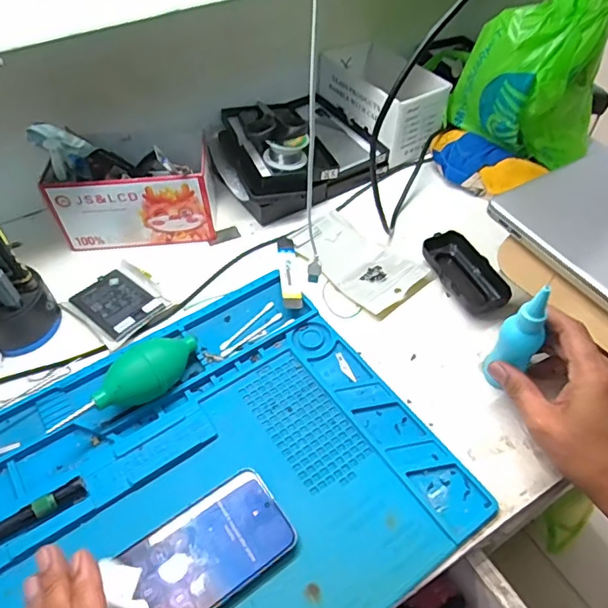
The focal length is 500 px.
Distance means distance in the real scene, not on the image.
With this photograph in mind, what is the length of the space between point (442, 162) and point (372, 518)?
19.15 inches

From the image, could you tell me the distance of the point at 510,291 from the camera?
0.520 meters

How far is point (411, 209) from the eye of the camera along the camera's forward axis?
0.640 metres

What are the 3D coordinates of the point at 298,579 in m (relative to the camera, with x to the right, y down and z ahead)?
(-0.004, 0.204, 0.372)

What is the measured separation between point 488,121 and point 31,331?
1.996 feet

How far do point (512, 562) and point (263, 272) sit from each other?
0.926 m

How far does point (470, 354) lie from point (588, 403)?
14.0 centimetres

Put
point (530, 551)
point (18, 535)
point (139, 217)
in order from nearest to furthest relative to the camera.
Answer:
point (18, 535), point (139, 217), point (530, 551)

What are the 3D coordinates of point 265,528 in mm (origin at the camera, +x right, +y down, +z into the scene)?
(-30, 172, 385)

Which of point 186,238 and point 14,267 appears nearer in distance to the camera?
point 14,267

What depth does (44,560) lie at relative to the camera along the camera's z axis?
33.5 cm

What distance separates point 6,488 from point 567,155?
74.3 centimetres

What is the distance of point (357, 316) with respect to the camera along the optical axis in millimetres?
531

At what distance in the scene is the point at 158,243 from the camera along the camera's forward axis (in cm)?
60.4

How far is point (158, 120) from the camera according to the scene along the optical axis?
2.186ft

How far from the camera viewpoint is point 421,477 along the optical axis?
418 millimetres

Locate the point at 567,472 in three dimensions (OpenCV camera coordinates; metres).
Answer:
(0.203, 0.130, 0.386)

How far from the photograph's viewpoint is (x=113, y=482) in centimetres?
41.5

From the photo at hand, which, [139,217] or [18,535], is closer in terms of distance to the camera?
[18,535]

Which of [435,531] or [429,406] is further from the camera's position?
[429,406]

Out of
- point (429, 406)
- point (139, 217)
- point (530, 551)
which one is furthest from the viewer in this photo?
point (530, 551)

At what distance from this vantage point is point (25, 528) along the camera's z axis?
1.275 ft

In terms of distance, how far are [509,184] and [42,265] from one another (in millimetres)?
587
